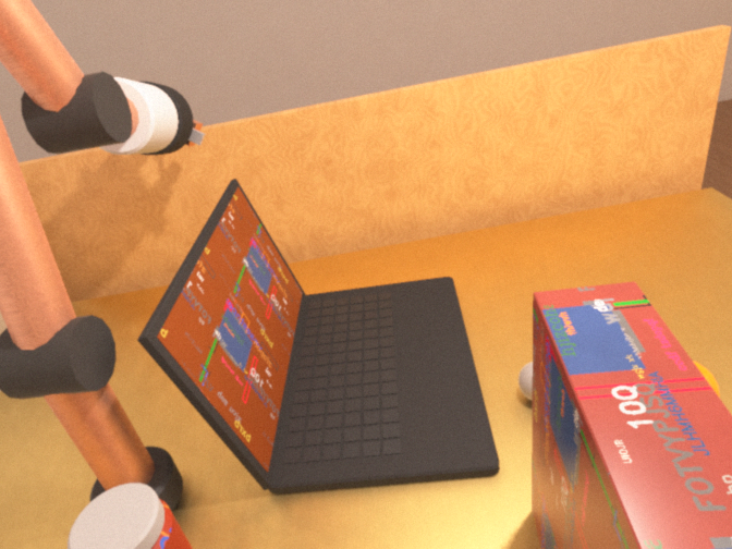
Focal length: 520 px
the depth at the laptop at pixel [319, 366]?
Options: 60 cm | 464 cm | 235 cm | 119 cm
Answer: 60 cm
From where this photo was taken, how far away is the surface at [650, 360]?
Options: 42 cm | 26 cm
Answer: 26 cm
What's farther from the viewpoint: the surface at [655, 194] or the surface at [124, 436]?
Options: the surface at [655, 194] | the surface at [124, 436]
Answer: the surface at [655, 194]
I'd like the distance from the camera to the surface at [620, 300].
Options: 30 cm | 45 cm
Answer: 30 cm
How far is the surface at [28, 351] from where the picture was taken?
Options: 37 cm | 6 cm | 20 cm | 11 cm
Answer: 37 cm
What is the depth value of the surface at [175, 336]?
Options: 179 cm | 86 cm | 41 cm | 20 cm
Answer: 41 cm
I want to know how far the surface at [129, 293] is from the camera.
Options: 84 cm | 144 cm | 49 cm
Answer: 84 cm
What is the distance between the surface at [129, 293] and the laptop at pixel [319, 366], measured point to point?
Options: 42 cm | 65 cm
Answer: 42 cm
